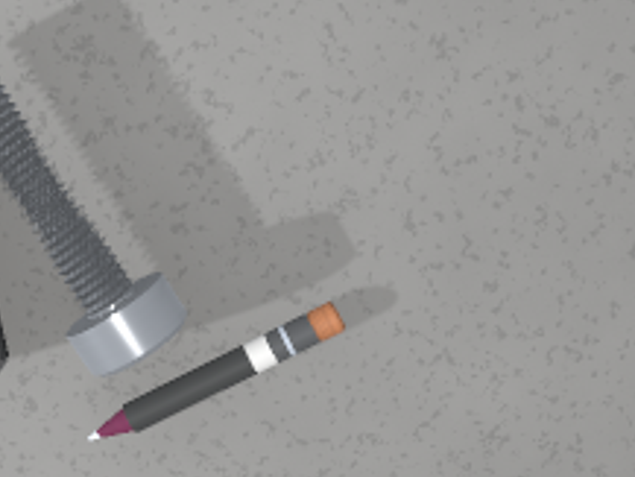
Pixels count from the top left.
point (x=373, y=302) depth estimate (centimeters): 30.4
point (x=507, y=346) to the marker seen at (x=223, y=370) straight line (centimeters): 10.1
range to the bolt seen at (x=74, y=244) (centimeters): 26.1
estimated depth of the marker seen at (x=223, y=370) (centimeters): 28.9
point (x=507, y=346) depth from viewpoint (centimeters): 31.4
